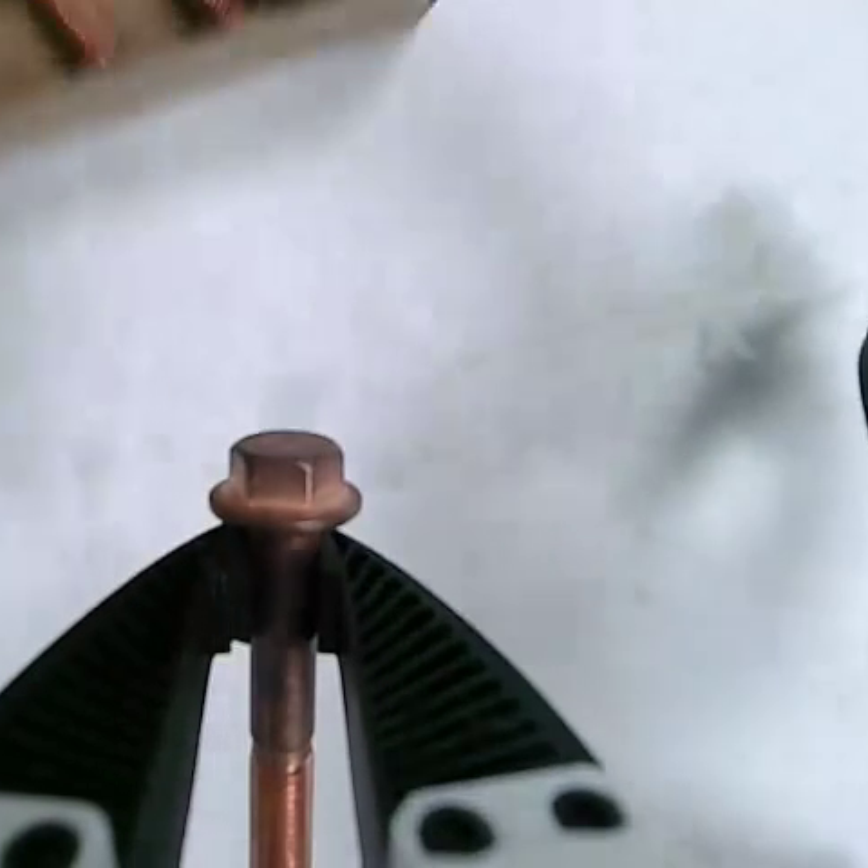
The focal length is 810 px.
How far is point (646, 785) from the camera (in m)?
0.25
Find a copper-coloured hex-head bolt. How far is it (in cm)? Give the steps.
Location: (286, 483)
Edges: (230, 477), (349, 484)
Size in the image = √((349 − 230)² + (484 − 477)²) = 119 px
Real size ≈ 1.9 cm
Depth = focal length × real size ÷ size in the image = 810 × 1.9 ÷ 119 = 12.9 cm
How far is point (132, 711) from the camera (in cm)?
9.1
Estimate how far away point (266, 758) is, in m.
0.14
